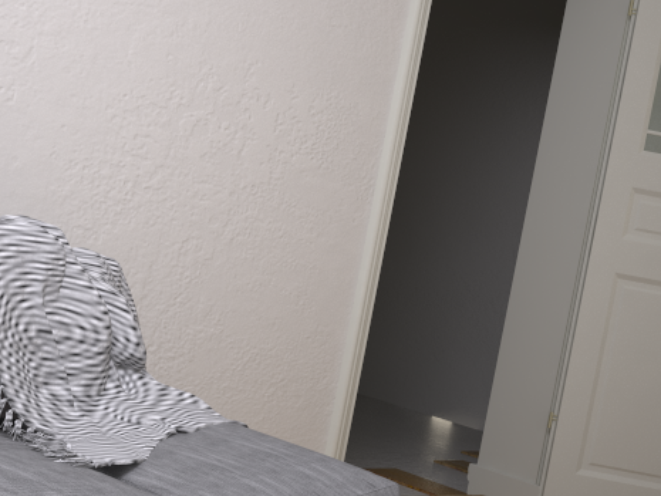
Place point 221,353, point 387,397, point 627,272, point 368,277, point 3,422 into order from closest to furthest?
point 3,422 < point 221,353 < point 368,277 < point 627,272 < point 387,397

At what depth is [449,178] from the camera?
294 inches

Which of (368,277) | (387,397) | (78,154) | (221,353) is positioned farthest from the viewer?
(387,397)

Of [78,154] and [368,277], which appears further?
[368,277]

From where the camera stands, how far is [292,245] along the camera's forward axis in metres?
3.61

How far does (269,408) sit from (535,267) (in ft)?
5.17

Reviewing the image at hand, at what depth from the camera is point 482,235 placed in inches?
286

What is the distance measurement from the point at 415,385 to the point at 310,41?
4.19 metres

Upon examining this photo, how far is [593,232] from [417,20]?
4.15 ft

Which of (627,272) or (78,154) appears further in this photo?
(627,272)

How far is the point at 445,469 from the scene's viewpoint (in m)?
5.58

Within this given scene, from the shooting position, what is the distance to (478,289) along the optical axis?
724 centimetres

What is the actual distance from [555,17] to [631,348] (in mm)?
2958

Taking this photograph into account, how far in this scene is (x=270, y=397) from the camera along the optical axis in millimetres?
3640

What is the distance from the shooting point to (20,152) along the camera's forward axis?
292 centimetres

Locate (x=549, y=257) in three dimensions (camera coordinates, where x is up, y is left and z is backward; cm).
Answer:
(-4, -82, -480)

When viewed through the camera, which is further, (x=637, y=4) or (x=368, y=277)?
(x=637, y=4)

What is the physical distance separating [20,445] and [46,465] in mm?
169

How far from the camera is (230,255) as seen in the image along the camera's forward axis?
3446 mm

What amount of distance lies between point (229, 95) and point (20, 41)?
66cm

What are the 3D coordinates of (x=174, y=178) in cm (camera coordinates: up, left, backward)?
(18, 41, -326)

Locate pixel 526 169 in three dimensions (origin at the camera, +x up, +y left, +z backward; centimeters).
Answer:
(44, -109, -712)

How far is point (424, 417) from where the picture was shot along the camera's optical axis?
7.23 metres
